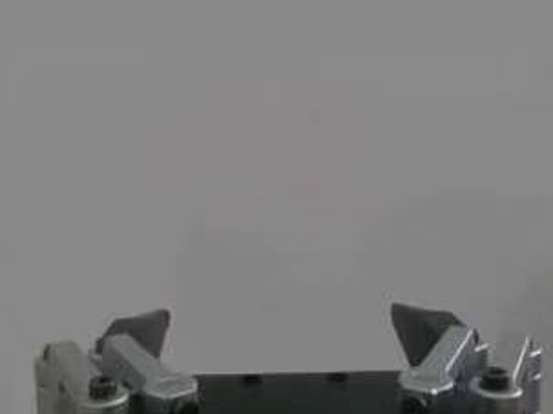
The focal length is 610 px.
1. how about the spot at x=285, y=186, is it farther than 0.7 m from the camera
no
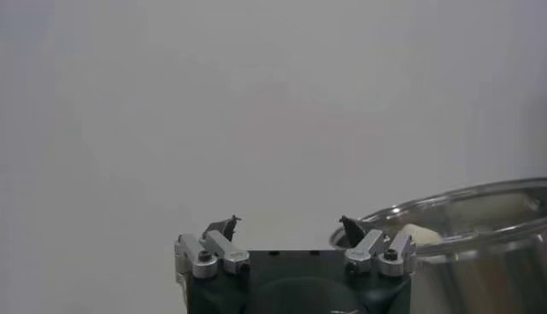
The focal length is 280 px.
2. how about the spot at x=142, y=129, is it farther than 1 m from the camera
no
